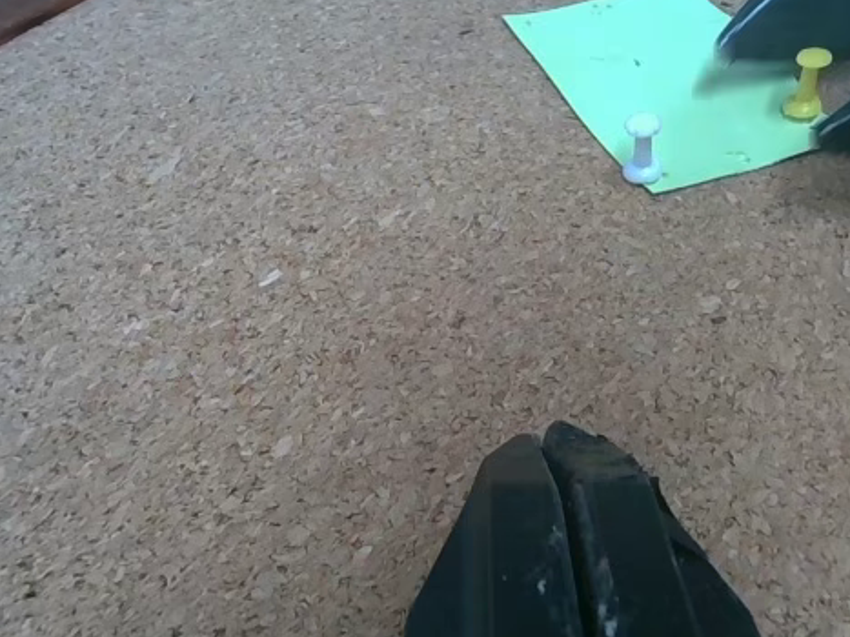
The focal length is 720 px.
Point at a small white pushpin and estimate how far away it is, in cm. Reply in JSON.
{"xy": [643, 126], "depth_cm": 13.4}
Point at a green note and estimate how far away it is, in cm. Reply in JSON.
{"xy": [627, 53], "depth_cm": 17.4}
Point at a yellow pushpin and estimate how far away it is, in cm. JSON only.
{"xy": [805, 108], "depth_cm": 15.5}
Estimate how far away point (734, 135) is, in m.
0.154
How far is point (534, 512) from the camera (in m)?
0.076
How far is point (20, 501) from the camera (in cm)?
10.3
